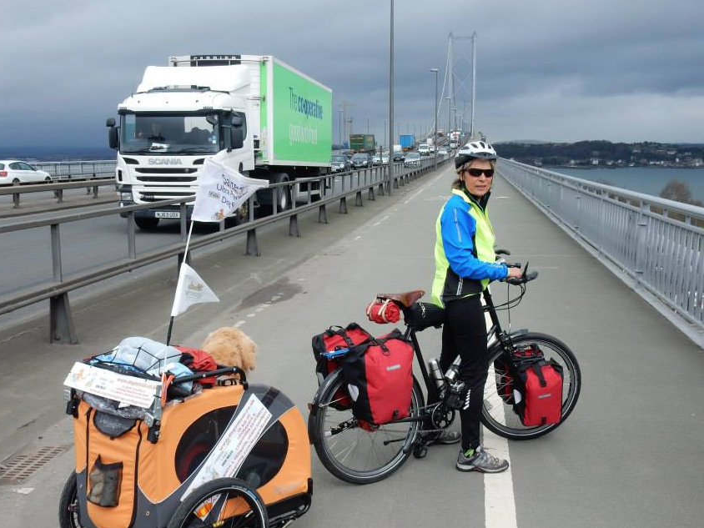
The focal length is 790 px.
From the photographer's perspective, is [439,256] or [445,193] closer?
[439,256]

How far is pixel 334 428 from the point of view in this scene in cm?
430

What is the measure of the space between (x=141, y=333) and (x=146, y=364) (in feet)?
16.6

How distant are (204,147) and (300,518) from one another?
14.7 metres

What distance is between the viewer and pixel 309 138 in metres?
26.4

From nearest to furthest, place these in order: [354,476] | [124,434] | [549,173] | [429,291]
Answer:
[124,434], [354,476], [429,291], [549,173]

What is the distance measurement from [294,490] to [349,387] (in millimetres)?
652

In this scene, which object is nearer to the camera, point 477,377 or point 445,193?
point 477,377

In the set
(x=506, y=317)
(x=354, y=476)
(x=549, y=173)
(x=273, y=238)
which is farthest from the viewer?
(x=549, y=173)

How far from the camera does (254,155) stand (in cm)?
2071

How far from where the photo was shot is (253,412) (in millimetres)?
3493

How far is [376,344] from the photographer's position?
4.13 meters

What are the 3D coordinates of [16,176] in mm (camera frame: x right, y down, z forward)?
(-15512, -4047, 36530)

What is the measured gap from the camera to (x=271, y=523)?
11.7 feet

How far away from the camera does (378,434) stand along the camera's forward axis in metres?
4.67

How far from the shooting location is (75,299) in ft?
31.5

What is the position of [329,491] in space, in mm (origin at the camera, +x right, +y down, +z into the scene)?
(-125, 1239, 4304)

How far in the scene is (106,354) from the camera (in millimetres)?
3373

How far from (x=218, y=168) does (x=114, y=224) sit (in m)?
4.36

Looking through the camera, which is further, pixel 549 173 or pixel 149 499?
pixel 549 173

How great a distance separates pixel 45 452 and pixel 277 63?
17330 millimetres

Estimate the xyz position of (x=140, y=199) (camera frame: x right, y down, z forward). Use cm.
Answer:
(-485, -147, 1813)

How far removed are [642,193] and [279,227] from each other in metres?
9.73
